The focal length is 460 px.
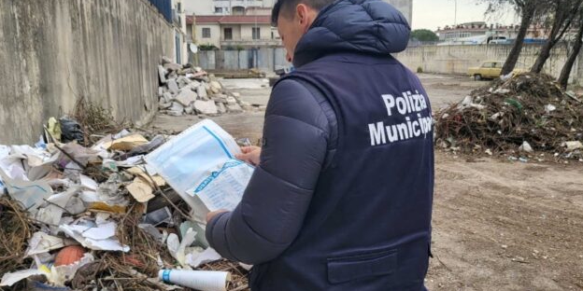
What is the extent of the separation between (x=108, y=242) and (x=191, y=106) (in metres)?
10.1

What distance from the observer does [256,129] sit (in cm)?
980

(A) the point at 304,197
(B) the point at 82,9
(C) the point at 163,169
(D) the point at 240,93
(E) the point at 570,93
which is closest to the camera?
(A) the point at 304,197

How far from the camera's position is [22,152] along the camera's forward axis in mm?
2845

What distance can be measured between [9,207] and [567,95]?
9.05 meters

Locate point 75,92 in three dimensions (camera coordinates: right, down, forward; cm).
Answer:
(-219, -53, 453)

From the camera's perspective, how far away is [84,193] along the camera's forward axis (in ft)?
9.00

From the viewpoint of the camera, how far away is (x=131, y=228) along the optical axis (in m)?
2.70

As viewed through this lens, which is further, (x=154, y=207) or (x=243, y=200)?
(x=154, y=207)

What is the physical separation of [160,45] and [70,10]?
979 centimetres

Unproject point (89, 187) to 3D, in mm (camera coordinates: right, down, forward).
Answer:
(-1257, 264, 2796)

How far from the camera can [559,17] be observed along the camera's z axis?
15.7 metres

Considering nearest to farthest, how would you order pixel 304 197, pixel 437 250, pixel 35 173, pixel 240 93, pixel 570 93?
pixel 304 197, pixel 35 173, pixel 437 250, pixel 570 93, pixel 240 93

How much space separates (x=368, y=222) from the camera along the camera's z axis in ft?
3.87

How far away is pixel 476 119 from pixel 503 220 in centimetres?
364

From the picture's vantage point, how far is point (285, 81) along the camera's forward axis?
3.70ft

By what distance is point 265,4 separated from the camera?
2945 inches

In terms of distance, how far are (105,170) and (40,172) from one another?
38 cm

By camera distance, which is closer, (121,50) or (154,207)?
(154,207)

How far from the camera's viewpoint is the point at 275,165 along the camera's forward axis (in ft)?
3.50

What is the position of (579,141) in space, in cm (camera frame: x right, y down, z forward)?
(469, -7, 762)

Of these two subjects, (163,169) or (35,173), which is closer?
(163,169)

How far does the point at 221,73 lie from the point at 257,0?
47279 millimetres
